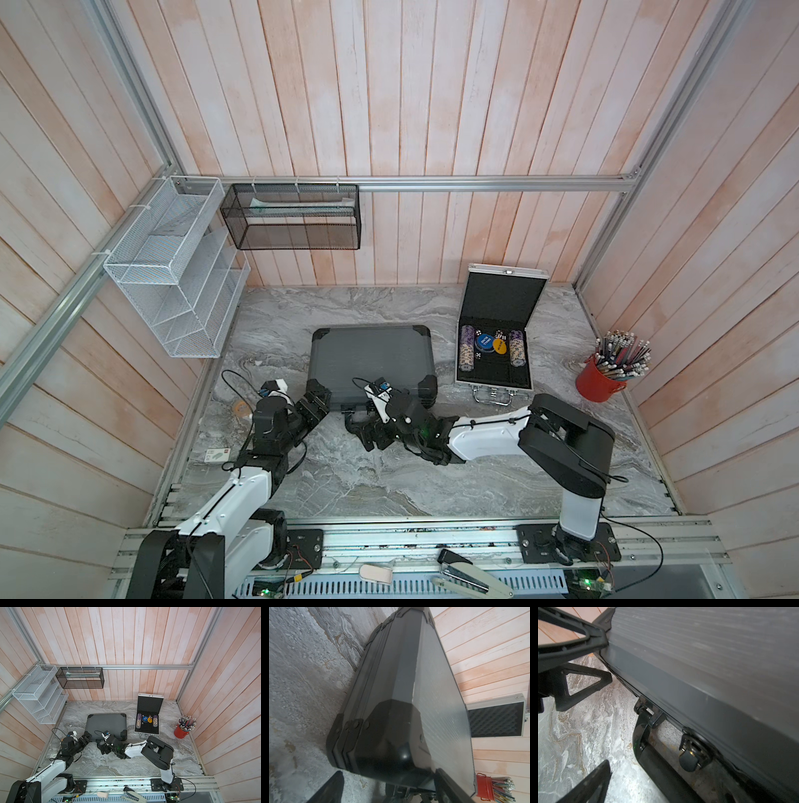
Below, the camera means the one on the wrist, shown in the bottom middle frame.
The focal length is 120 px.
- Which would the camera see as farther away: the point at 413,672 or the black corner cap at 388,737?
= point at 413,672
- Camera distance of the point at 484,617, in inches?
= 16.7
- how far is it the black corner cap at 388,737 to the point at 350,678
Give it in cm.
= 12.3
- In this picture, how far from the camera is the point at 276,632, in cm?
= 10.2
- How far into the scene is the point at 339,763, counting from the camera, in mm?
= 91
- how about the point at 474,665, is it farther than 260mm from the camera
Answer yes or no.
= Yes.
